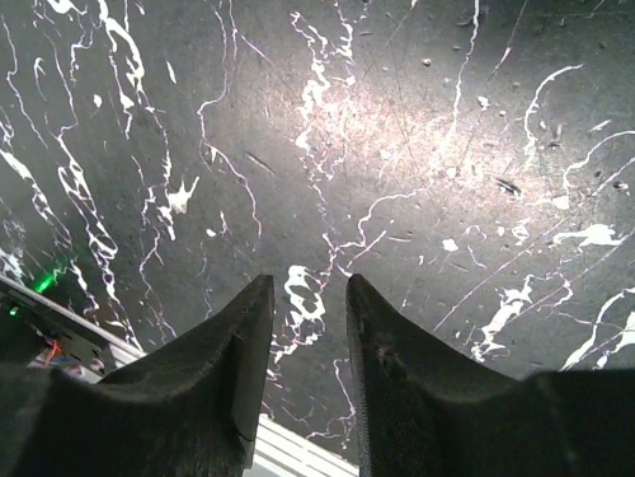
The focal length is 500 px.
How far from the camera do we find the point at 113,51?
226 mm

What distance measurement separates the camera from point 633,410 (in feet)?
0.104

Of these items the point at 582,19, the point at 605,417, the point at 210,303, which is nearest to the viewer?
the point at 605,417

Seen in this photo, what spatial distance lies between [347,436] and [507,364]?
0.169 metres

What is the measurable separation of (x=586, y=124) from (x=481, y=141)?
33 millimetres

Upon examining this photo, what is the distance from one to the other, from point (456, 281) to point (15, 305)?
444mm

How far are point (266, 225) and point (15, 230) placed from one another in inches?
10.32

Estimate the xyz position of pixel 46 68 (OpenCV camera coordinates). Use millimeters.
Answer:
(-142, -89, 255)

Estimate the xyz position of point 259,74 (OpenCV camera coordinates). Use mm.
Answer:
(-23, -66, 198)

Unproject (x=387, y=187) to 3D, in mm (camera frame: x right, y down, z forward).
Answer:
(29, -21, 206)

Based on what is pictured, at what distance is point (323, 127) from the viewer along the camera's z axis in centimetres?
20.1

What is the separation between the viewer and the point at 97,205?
32.0 cm

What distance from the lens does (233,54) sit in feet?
0.649

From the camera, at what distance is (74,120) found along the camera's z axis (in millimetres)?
273

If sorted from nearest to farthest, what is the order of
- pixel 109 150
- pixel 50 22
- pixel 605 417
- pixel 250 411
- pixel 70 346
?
1. pixel 605 417
2. pixel 250 411
3. pixel 50 22
4. pixel 109 150
5. pixel 70 346

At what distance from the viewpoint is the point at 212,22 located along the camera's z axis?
0.631 ft

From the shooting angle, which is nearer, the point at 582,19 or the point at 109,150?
the point at 582,19

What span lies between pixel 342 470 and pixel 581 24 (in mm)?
377

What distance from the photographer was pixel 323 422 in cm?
37.3

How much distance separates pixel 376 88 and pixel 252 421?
5.06 inches

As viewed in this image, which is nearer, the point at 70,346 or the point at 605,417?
the point at 605,417

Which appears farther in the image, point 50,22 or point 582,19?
point 50,22

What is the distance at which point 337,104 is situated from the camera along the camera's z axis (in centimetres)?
19.2
